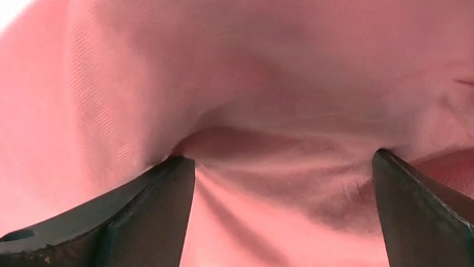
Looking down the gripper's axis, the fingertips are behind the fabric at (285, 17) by 0.7 cm.
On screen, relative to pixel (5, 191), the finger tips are higher.
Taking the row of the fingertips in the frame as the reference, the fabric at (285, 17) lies above it.
